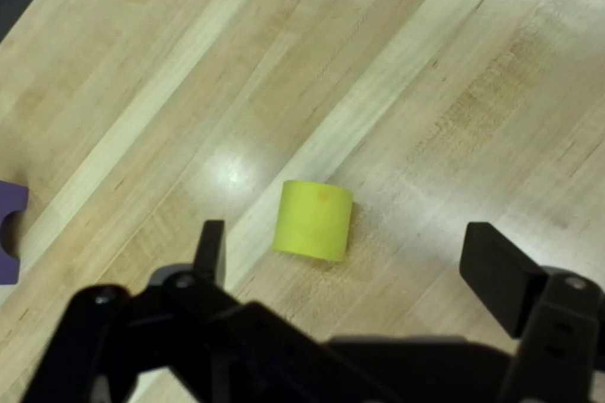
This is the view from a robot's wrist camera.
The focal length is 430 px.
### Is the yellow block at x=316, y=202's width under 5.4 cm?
yep

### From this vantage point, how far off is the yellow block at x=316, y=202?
approx. 213 mm

